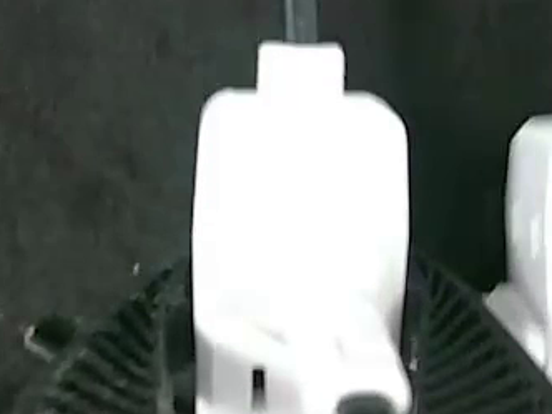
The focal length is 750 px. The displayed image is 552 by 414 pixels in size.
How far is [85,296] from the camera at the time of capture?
148 mm

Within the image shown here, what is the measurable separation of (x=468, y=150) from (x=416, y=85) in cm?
1.6

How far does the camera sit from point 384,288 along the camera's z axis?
113 mm

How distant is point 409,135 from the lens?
0.14m

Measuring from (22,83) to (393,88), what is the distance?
0.07m

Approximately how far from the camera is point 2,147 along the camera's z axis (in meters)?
0.14

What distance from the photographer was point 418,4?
0.434 ft

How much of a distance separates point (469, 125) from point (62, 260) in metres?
0.08

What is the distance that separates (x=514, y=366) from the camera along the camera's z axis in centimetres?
9.8

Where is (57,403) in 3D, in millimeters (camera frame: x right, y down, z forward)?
(-26, 23, 95)

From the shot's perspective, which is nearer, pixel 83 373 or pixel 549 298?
pixel 83 373

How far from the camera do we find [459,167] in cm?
14.2

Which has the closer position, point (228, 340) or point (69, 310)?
point (228, 340)

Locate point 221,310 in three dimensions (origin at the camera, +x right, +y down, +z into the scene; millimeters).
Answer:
(-8, 15, 111)

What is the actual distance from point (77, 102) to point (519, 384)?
0.290ft

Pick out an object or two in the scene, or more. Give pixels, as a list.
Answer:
- white socket block (300, 216)

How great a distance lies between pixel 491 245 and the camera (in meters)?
0.15

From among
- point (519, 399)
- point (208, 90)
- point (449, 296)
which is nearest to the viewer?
point (519, 399)
